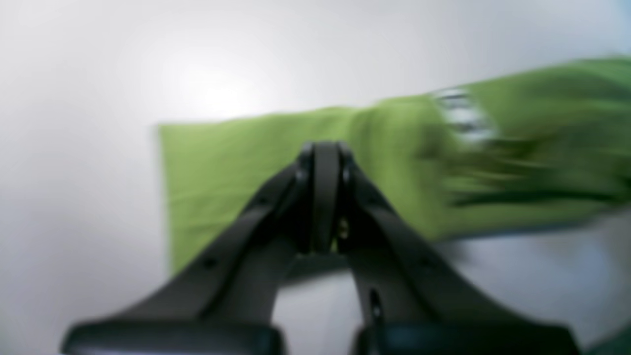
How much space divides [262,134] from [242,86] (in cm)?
4.6

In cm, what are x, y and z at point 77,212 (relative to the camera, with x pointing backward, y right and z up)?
(-21.2, -19.5, -2.6)

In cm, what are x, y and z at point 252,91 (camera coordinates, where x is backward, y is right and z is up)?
(-21.2, -5.4, 7.0)

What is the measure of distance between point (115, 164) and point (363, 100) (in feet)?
0.669

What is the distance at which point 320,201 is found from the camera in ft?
0.328

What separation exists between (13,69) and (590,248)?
0.494 m

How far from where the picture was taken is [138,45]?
0.221 m

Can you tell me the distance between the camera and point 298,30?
0.709 feet

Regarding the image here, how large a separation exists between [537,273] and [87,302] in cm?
34.4

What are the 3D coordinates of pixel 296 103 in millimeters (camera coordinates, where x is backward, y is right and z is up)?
(-209, -19, 60)

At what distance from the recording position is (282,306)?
20.2cm

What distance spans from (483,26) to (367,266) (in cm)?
23.1

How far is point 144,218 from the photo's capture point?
0.682 ft

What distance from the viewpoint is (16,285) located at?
0.211 metres

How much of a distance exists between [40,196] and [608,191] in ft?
1.420

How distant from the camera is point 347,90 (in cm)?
21.0

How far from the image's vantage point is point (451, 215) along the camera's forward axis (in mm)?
188

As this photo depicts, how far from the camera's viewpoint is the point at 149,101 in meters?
0.216
